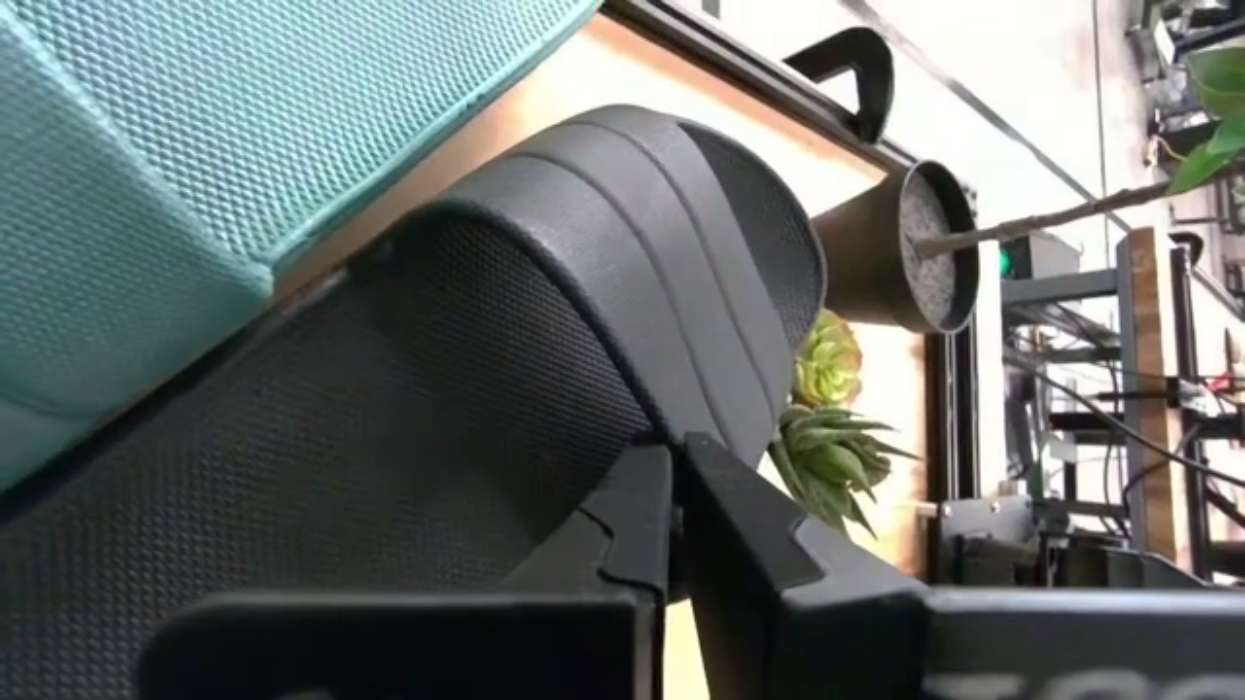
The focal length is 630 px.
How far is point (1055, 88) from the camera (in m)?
3.566
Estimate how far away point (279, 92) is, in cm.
11.0
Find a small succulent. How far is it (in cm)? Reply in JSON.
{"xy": [827, 362], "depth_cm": 37.7}
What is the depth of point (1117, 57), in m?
4.202
